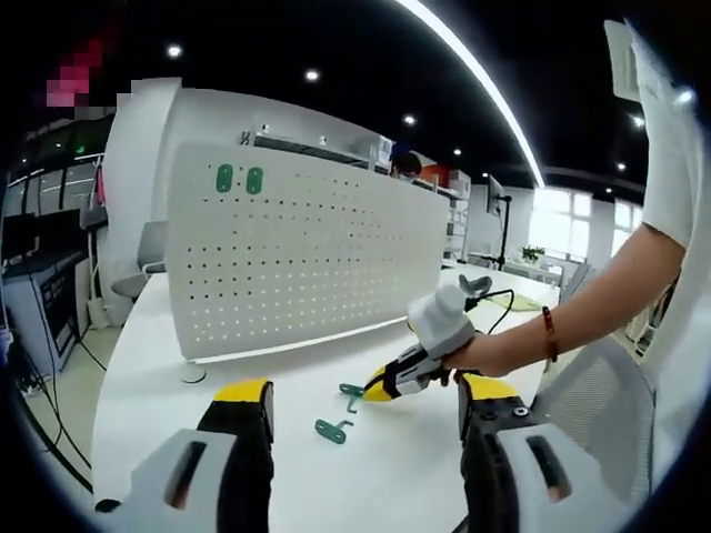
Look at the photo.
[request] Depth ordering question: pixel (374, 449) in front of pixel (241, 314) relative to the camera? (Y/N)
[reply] Y
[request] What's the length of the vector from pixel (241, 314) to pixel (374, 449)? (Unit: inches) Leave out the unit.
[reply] 11.9
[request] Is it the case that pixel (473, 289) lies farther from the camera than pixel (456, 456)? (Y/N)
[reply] Y
